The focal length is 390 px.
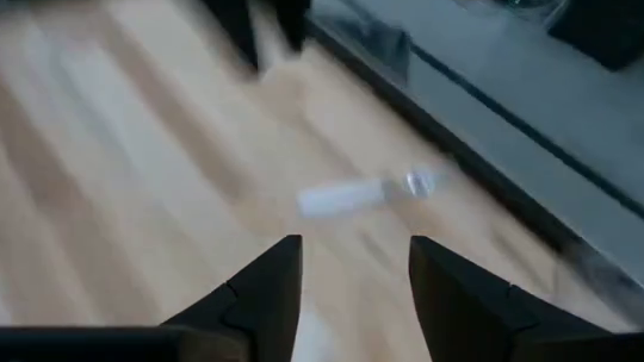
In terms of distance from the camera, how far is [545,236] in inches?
15.03

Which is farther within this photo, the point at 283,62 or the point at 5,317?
the point at 283,62

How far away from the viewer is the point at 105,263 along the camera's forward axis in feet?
0.989

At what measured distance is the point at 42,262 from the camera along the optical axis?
294 mm

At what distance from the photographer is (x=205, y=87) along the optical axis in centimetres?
43.0

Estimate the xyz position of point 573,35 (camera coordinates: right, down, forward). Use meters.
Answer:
(1.498, -0.872, 2.310)

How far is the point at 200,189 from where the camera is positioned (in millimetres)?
354

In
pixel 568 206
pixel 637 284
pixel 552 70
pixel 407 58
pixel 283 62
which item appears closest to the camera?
pixel 637 284

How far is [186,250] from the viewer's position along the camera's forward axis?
31.9 cm

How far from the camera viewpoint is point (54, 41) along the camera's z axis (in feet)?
1.421

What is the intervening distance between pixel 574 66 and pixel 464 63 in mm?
683

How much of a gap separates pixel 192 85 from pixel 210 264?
0.215 m

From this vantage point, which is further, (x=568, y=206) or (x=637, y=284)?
(x=568, y=206)

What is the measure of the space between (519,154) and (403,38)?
0.965m

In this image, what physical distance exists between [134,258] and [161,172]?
0.286 ft

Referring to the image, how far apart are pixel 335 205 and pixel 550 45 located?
2.459m

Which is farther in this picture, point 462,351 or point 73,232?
point 73,232

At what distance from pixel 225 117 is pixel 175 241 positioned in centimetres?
14.8

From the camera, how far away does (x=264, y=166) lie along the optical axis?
38.0 cm

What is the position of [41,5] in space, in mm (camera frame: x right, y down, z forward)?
(-341, -213, 466)

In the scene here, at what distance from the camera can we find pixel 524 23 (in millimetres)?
2385

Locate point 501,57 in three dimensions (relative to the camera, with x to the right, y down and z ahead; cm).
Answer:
(98.2, -67.5, 212.3)

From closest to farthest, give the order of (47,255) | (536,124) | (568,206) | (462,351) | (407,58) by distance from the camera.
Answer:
(462,351) → (47,255) → (407,58) → (568,206) → (536,124)
